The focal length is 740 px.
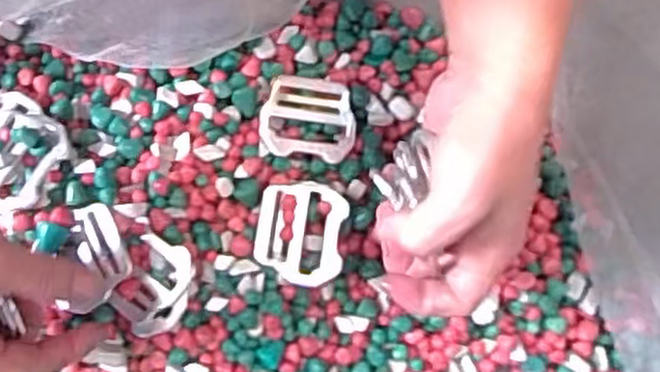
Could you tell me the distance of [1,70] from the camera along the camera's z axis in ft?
1.396

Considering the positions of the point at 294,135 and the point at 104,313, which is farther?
the point at 294,135

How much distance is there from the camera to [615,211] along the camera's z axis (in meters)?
0.482

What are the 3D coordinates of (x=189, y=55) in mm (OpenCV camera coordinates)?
(-82, -76, 426)

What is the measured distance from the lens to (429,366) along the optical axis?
45.3 cm

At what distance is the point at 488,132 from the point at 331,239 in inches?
4.97

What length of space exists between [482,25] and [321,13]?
0.492 ft

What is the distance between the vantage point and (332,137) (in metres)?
0.460

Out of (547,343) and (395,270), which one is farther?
(547,343)

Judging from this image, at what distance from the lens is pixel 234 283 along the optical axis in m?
0.418

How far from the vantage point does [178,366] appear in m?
0.406

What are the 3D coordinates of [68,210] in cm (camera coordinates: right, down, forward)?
(-14.5, 1.4, 39.8)

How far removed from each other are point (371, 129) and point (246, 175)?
0.283 feet

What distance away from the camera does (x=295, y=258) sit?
1.385 ft

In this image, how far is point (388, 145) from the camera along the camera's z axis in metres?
0.470

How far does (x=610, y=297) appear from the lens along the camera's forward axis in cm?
46.9

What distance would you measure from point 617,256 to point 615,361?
6.1cm

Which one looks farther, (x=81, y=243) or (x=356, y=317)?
(x=356, y=317)

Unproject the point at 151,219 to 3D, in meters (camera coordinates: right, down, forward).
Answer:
(-0.099, 0.019, 0.405)

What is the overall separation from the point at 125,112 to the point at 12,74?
77 millimetres

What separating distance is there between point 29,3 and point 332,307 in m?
0.240
